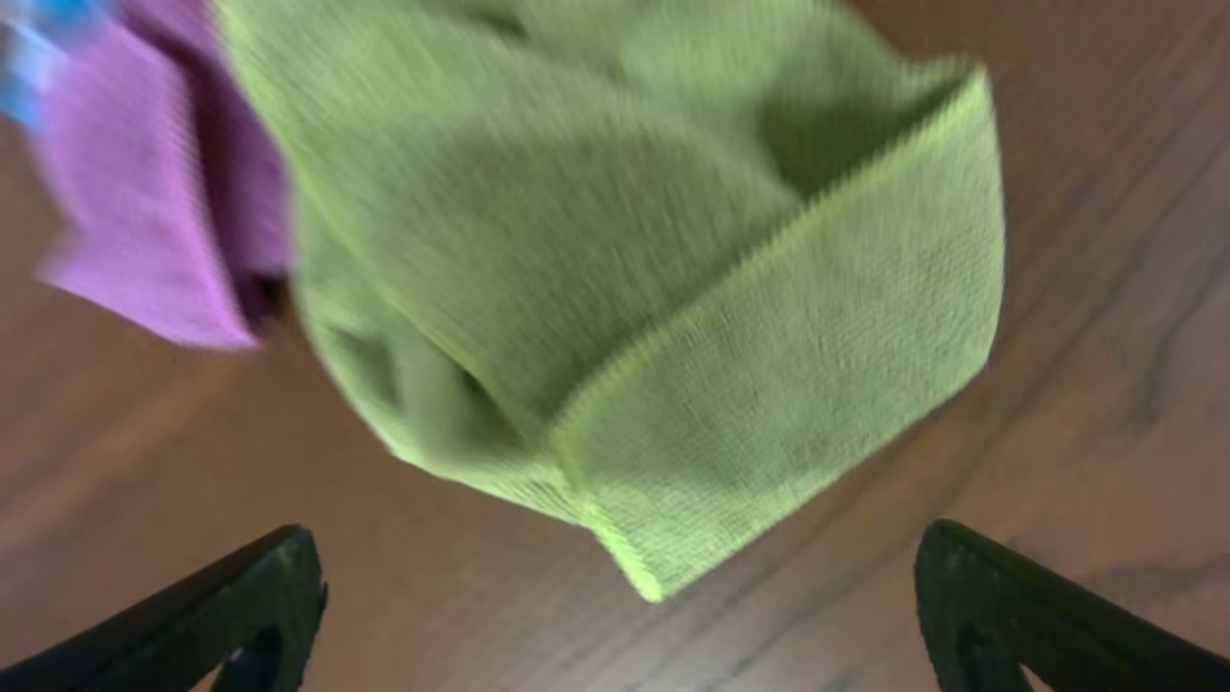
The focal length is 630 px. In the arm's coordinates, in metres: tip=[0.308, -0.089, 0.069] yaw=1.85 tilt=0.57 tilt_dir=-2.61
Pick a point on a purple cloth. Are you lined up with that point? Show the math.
Purple cloth: pixel (164, 172)
Spot straight below the gripper: (643, 520)
Error right in the image ≈ -0.116 m
Error up in the image ≈ 0.082 m
Image right, in the arm's axes = (cos(yaw), sin(yaw)) = (cos(1.85), sin(1.85)) = (-0.276, 0.961)
Image up, in the arm's axes = (-sin(yaw), cos(yaw)) = (-0.961, -0.276)
Move = error right × image right + error up × image up = -0.116 × (-0.276, 0.961) + 0.082 × (-0.961, -0.276) = (-0.047, -0.134) m
Target = tip + move = (0.308, -0.089) + (-0.047, -0.134) = (0.261, -0.223) m
Distance to move = √((-0.047)² + (-0.134)²) = 0.142 m
Lined up (within 0.02 m)? 0.142 ≥ 0.02, so no
